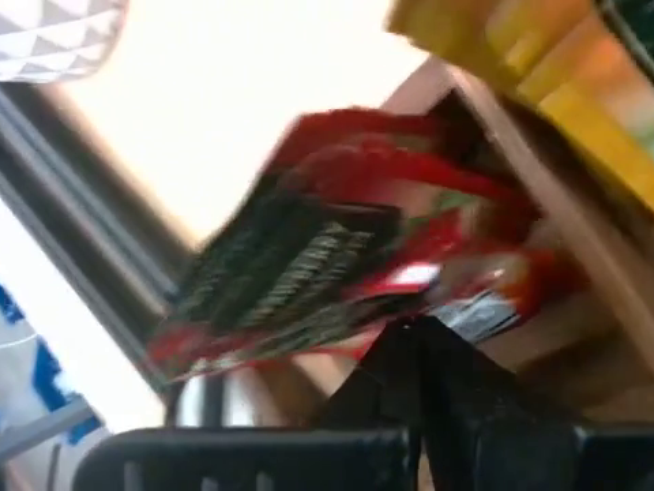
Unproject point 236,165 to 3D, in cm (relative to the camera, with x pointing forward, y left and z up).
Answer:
(19.0, 3.8, 3.3)

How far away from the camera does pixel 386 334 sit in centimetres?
9.1

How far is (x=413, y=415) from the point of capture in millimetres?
60

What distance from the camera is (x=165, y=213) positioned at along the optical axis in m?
0.229

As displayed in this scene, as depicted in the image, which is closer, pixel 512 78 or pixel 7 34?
pixel 512 78

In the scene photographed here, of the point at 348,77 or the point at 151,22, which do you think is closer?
the point at 348,77

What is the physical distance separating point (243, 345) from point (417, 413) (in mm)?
42

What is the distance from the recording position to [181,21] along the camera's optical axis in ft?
0.618

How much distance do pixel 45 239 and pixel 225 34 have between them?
0.181 m

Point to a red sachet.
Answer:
(335,259)

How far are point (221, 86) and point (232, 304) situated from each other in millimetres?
124

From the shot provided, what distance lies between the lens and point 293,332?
0.092m

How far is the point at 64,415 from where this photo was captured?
6.963ft

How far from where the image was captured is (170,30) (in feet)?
0.637

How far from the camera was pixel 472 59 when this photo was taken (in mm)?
74

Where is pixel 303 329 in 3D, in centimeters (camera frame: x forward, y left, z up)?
(9.3, 0.5, -1.8)

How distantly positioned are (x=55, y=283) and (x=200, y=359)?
0.257 meters

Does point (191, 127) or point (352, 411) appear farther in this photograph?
point (191, 127)
